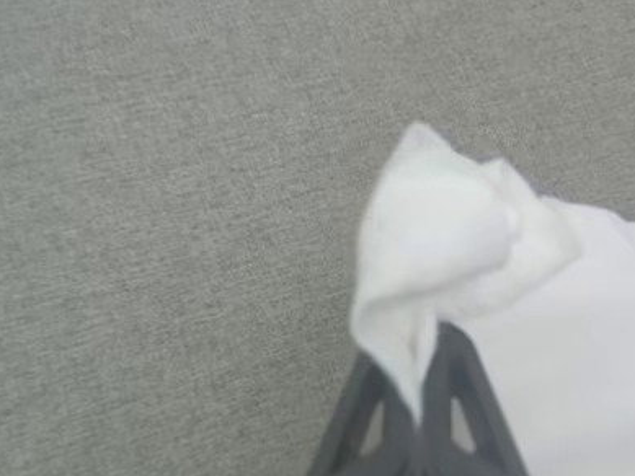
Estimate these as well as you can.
* **measured depth of the surface at <542, 49> (centimetres):** 27.4
* **closer to viewer the surface at <64, 209> vs the surface at <441, 4>:** surface at <64, 209>
* **3D distance between the surface at <570, 160> and the surface at <542, 49> (centimetres):** 4.7
* **direct distance the surface at <276, 273>–the surface at <41, 137> (centimetres):** 8.1
* **real distance the surface at <64, 209> to the surface at <186, 118> (centimetres):** 4.6
* **the surface at <186, 118> observed depth (centimetres):** 25.6
* **the surface at <570, 160> camera depth (centimetres):** 24.9
